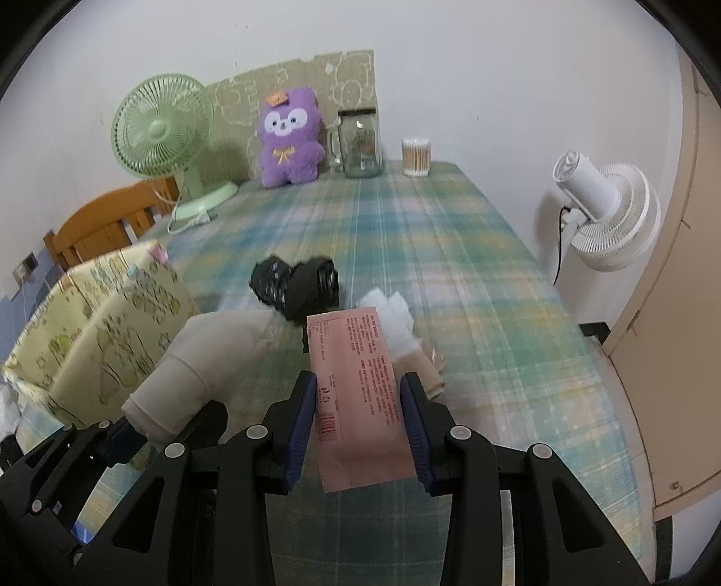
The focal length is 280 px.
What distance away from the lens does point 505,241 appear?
29.4 cm

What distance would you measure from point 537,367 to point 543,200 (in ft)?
2.15

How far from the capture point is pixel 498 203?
2.027ft

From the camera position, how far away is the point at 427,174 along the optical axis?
1.582 feet

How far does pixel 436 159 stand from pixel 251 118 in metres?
0.44

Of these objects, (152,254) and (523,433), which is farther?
(152,254)

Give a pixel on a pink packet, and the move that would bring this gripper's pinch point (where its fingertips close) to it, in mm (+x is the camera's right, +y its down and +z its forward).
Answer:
(358,392), offset (-1, -1, -12)

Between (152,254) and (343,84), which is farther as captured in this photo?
(343,84)

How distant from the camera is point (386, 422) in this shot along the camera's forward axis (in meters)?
0.11

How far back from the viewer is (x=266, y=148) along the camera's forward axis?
0.47m

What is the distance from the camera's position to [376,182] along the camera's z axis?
470 mm

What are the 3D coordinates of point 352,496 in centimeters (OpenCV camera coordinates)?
(-0.3, 10.3, 12.9)

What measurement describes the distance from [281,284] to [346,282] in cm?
6.5

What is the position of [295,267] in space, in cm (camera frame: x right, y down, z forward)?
(-5.0, -3.5, 21.7)

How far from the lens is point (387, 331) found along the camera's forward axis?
0.19 m

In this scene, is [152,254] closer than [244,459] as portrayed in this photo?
No

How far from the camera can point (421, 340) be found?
20.4 centimetres

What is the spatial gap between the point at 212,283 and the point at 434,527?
0.31 metres
